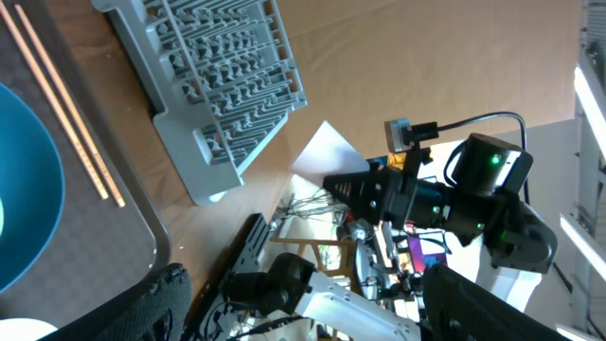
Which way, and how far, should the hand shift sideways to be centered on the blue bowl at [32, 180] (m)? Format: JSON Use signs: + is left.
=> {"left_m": 0.253}
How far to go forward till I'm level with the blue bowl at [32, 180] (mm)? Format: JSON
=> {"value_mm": 178}
